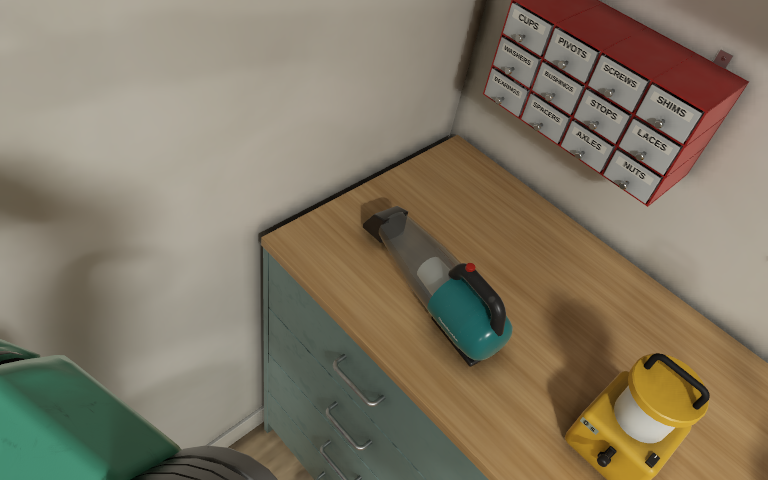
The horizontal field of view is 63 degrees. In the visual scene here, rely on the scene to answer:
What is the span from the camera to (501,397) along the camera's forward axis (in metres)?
1.058

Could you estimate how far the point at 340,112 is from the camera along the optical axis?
1.201 m

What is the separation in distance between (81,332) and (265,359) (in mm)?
543

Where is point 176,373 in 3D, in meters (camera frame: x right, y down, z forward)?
(-0.460, 0.296, 1.378)

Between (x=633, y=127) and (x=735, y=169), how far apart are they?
22.0 centimetres

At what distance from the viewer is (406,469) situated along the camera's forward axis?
1212mm

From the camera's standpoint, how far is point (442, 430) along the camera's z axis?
1024mm

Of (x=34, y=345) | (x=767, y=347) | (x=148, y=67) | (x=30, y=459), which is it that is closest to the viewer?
(x=30, y=459)

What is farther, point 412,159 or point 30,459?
point 412,159

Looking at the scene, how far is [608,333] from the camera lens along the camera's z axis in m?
1.182

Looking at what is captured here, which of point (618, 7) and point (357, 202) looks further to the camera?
point (357, 202)

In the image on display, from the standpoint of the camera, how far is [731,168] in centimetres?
108.8

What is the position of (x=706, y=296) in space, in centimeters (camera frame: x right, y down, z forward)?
(64.1, 11.2, 123.7)

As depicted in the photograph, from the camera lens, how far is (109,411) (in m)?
0.301

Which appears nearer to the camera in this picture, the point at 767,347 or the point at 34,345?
the point at 34,345

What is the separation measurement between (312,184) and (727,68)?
0.777 metres

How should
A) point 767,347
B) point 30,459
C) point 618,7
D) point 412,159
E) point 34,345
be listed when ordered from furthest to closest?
point 412,159, point 767,347, point 618,7, point 34,345, point 30,459

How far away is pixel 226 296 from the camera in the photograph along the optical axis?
4.347 ft

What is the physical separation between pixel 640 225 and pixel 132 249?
38.44 inches

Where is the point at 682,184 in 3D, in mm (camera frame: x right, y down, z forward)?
(560, -104, 1168)

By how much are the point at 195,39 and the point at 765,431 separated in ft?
3.720

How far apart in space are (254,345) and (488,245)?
2.128ft

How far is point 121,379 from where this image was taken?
4.096ft
